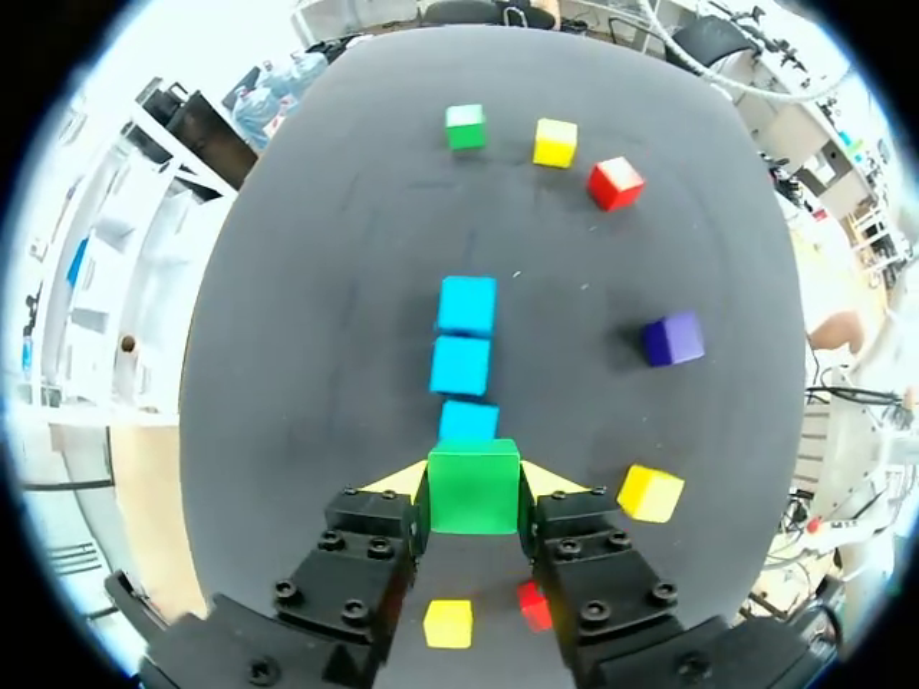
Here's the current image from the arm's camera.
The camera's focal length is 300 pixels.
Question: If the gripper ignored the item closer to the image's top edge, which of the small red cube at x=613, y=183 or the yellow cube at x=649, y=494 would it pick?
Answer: the yellow cube

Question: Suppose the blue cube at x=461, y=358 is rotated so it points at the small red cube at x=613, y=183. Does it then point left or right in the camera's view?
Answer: right

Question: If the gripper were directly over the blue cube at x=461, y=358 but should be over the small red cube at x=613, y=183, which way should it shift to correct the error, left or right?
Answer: right

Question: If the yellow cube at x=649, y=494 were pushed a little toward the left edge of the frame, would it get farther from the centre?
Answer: no

